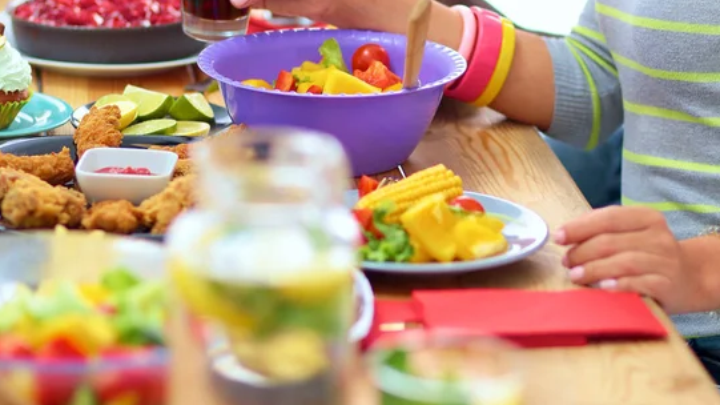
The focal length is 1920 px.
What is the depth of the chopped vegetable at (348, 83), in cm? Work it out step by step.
Opposite edges: (325, 77), (381, 91)
True size ≈ 4.3 cm
Apparent size = √((381 − 325)² + (91 − 77)²) = 58 px
Distance from the camera = focal length × true size / apparent size = 1920 × 4.3 / 58 = 142.3 cm
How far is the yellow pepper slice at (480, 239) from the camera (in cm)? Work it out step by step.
Opposite edges: (453, 236), (504, 236)
True size ≈ 3.4 cm
Apparent size = 504 − 453 = 51 px
Distance from the camera = focal length × true size / apparent size = 1920 × 3.4 / 51 = 128.0 cm
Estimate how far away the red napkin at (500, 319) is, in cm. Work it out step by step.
Opposite edges: (373, 319), (657, 316)
True size ≈ 18.0 cm
Apparent size = √((657 − 373)² + (319 − 316)²) = 284 px
Distance from the camera = focal length × true size / apparent size = 1920 × 18.0 / 284 = 121.7 cm
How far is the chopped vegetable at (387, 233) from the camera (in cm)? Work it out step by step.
Opposite edges: (359, 250), (414, 250)
True size ≈ 3.6 cm
Apparent size = 414 − 359 = 55 px
Distance from the camera = focal length × true size / apparent size = 1920 × 3.6 / 55 = 125.7 cm
